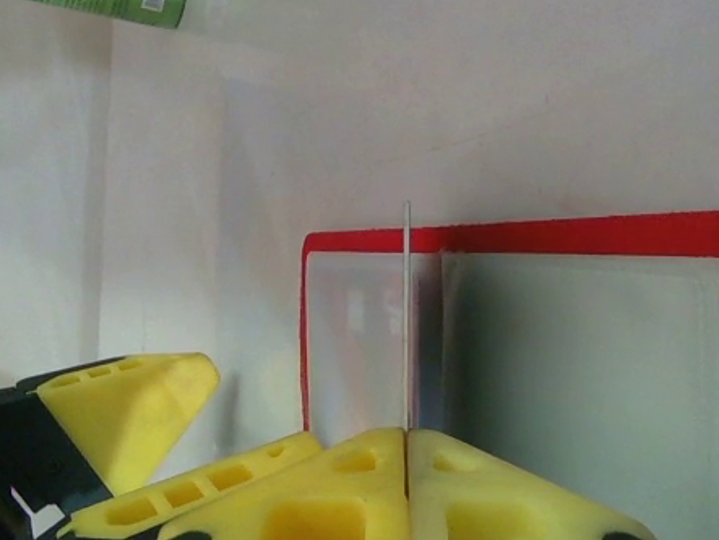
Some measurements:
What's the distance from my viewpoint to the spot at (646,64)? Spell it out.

ten centimetres

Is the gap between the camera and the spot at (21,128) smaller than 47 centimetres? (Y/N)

N

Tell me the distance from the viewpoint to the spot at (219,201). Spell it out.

thirty centimetres

